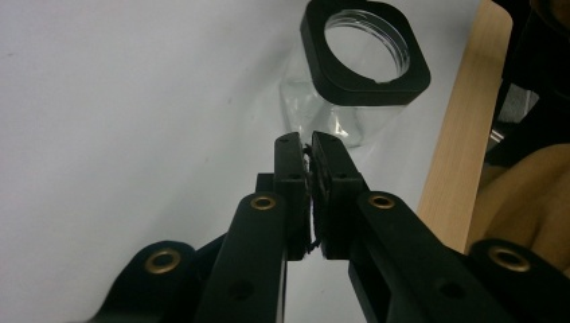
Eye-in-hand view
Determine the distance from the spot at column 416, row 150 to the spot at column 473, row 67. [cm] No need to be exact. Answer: 18 cm.
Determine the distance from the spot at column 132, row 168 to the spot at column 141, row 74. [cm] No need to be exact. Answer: 8 cm.
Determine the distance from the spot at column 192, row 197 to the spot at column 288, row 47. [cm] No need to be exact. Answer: 17 cm.
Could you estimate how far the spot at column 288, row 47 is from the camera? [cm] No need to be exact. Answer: 28 cm.
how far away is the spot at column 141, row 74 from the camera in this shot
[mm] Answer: 226 mm.
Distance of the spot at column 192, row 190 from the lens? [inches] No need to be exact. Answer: 8 in.
